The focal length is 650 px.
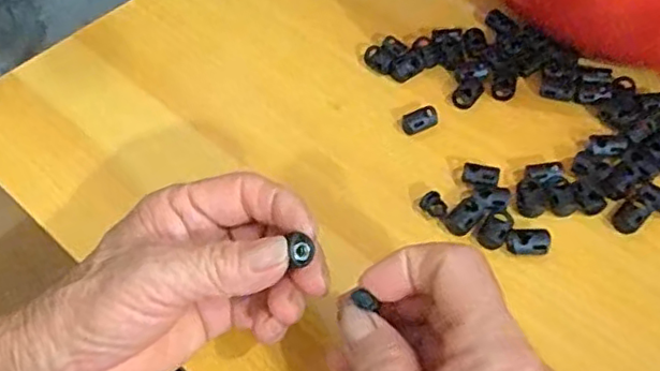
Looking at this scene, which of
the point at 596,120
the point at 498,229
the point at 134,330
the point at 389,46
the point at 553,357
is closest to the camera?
the point at 134,330

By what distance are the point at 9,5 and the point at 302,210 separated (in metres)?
0.886

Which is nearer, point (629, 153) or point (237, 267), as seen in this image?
point (237, 267)

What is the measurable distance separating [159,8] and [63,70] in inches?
3.11

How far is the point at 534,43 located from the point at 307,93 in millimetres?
146

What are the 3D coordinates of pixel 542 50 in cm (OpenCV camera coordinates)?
(13.2, -8.4, 40.4)

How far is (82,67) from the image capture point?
1.416 ft

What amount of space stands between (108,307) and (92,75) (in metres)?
0.218

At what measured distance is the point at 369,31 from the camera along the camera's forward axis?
43.6cm

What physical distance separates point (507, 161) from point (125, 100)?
0.235 meters

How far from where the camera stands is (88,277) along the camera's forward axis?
0.265m

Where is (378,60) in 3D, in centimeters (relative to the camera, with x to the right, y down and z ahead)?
(3.1, -7.9, 41.2)

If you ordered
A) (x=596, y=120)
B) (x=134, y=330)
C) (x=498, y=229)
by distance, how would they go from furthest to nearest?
(x=596, y=120)
(x=498, y=229)
(x=134, y=330)

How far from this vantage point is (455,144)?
37.5cm

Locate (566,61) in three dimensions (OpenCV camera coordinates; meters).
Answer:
(0.145, -0.076, 0.398)

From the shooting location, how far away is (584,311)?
1.000ft

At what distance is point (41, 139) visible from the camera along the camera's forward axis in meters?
0.390

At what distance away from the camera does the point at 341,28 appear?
443 mm

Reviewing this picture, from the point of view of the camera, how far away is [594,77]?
389mm

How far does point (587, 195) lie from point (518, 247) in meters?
0.050

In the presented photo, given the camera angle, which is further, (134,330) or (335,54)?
(335,54)

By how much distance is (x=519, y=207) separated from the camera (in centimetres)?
33.9
